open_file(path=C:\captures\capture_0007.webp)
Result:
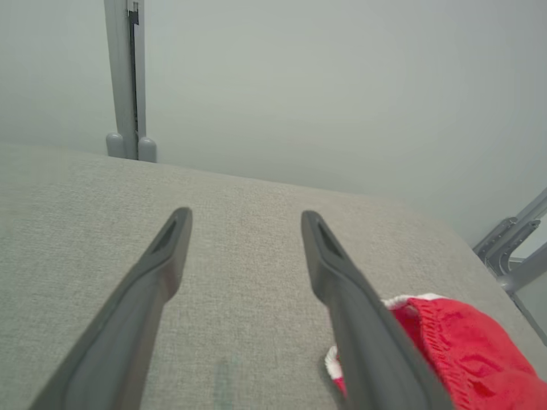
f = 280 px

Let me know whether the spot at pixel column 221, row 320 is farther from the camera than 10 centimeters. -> Yes.
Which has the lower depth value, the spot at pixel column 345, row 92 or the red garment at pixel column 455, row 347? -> The red garment at pixel column 455, row 347.
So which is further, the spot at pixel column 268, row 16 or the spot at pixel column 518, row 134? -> The spot at pixel column 518, row 134.
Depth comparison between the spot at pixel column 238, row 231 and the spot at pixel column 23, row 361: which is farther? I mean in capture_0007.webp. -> The spot at pixel column 238, row 231.
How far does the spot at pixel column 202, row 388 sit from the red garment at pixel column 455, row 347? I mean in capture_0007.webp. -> Approx. 17.9 centimeters.
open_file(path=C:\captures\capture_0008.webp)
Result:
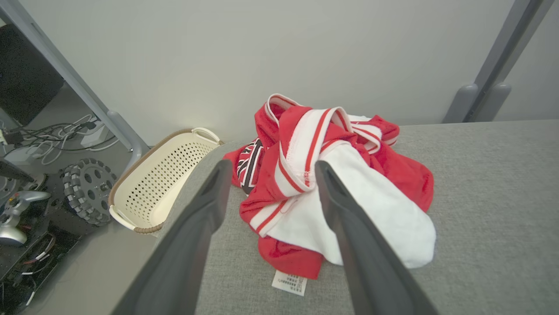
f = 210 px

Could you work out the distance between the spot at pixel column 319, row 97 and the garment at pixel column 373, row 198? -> Approx. 41.7 centimeters.
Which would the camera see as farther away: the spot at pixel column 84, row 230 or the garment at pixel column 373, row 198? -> The spot at pixel column 84, row 230.
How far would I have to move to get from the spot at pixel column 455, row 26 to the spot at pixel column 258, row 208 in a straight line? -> Approx. 48.3 centimeters.
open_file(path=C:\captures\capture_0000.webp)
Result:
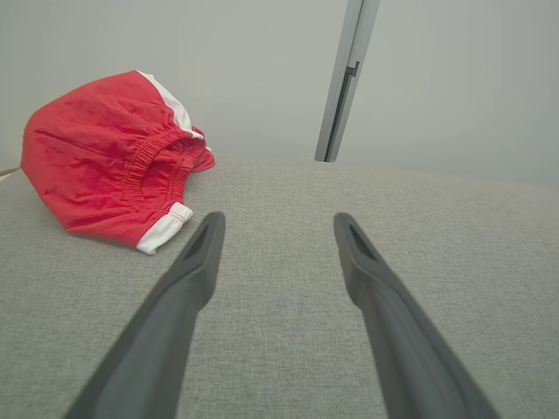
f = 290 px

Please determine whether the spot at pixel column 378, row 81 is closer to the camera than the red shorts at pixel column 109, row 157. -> No.
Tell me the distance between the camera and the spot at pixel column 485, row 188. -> Approx. 46.3 centimeters.
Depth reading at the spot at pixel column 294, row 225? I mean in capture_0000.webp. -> Approx. 30.5 centimeters.
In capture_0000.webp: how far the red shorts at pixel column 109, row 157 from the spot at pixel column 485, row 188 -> Approx. 54.9 centimeters.
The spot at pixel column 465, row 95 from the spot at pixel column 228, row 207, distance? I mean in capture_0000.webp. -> Approx. 71.3 centimeters.
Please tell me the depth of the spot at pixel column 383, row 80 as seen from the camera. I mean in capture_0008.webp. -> Approx. 47.6 centimeters.
